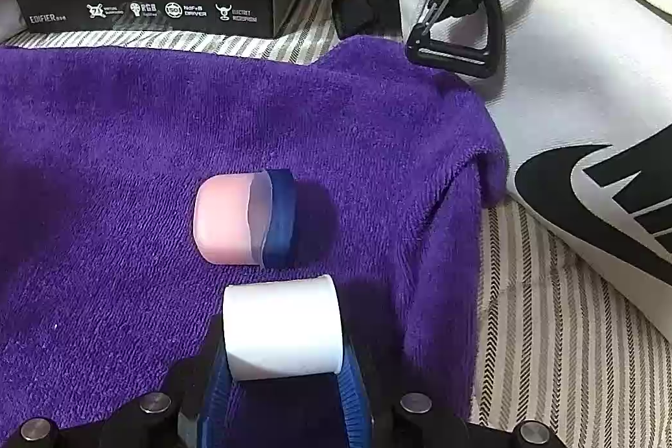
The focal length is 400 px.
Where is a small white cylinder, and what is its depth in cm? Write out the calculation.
Position in the image: (282, 330)
Opposite edges: (224, 335), (341, 323)
Size in pixels = √((341 − 224)² + (335 − 323)²) = 118 px
Actual size ≈ 3.1 cm
Depth = focal length × actual size / size in pixels = 400 × 3.1 / 118 = 10.5 cm
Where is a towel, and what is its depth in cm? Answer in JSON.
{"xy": [52, 289], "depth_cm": 13.4}
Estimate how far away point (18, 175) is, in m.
0.164
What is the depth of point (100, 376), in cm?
11.8
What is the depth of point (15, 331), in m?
0.125
